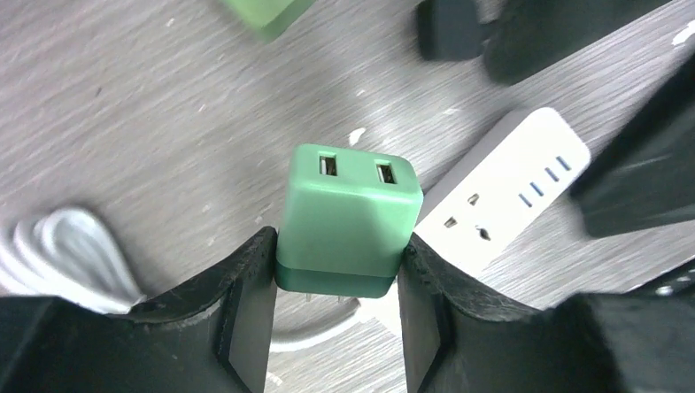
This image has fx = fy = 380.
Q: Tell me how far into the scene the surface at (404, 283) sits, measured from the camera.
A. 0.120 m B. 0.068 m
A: A
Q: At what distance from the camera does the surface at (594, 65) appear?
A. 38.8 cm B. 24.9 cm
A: B
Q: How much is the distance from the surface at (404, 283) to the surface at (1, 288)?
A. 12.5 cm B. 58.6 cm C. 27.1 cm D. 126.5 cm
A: C
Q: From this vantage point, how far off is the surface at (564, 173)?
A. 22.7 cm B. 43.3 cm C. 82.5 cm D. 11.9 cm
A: A
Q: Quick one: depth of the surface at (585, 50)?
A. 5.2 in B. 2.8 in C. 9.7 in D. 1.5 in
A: C
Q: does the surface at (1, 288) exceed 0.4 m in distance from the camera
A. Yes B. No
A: B
